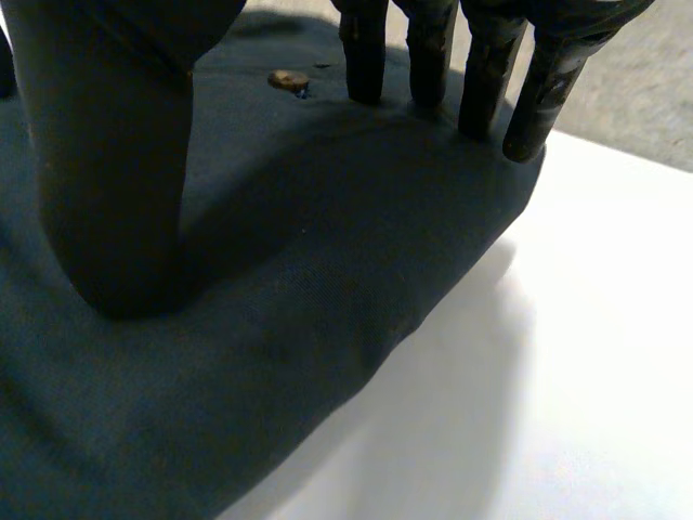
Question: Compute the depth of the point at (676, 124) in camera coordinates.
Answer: 450 mm.

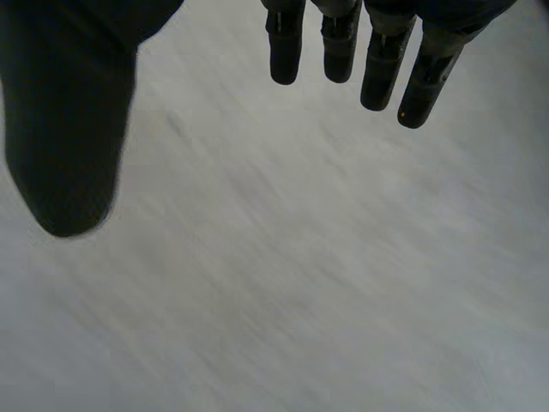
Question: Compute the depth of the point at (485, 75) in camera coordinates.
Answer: 866 mm.

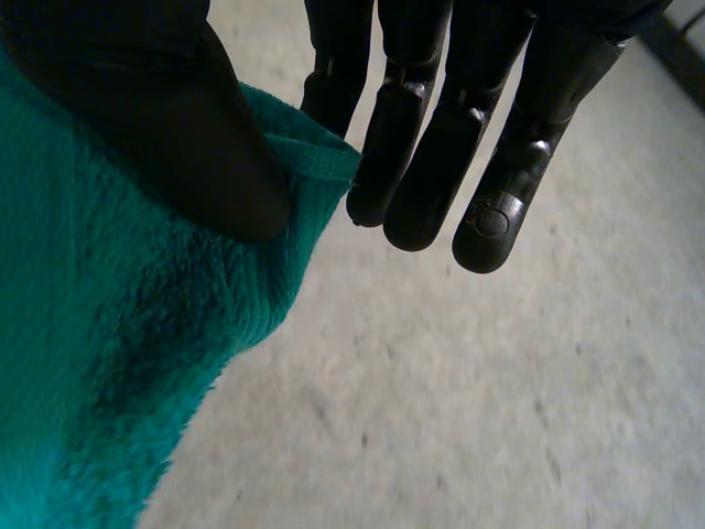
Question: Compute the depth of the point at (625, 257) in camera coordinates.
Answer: 790 mm.

